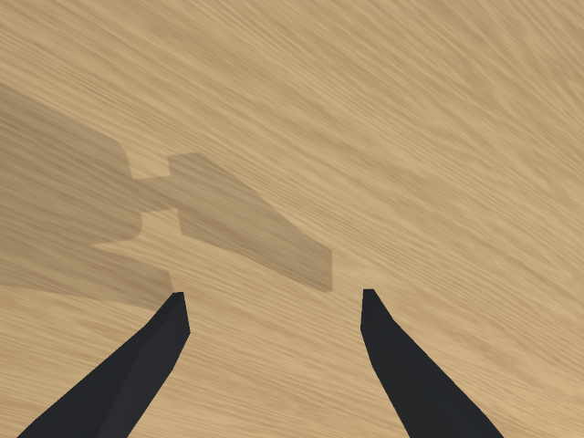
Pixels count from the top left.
What is the full left/right, up/down, forward/back move of the jaws toward the surface at <287, 420>? Round it. Right: 0.01 meters, down: 0.09 meters, forward: 0.01 meters
How far do I shift left or right to line up with the surface at <226, 57>? Round it. Left: 0.02 meters
How far do I need to slide sideways to line up with the surface at <48, 93>? Round it. Left: 0.09 meters
Range to the surface at <226, 57>? Round it. 0.11 meters
vertical distance from gripper axis to the surface at <226, 57> (tool frame)? Round it. Up: 0.11 meters
